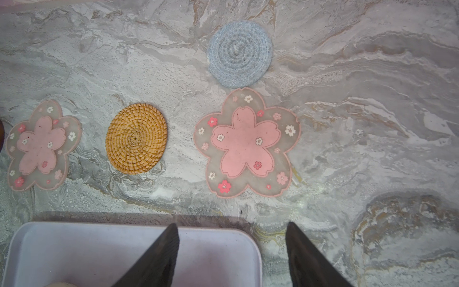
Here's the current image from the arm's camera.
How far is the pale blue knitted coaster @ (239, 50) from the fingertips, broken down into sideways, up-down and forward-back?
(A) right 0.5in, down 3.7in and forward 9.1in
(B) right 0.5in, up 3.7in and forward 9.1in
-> (B) right 0.5in, up 3.7in and forward 9.1in
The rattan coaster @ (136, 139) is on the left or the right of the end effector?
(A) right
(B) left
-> (B) left
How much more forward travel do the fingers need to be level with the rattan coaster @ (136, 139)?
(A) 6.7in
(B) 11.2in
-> (A) 6.7in
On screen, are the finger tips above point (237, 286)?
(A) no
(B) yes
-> (B) yes
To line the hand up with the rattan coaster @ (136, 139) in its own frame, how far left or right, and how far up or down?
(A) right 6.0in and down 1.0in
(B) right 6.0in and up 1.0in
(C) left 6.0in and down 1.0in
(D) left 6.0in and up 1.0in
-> (C) left 6.0in and down 1.0in
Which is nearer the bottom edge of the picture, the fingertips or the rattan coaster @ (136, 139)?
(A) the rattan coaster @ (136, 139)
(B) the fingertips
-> (B) the fingertips
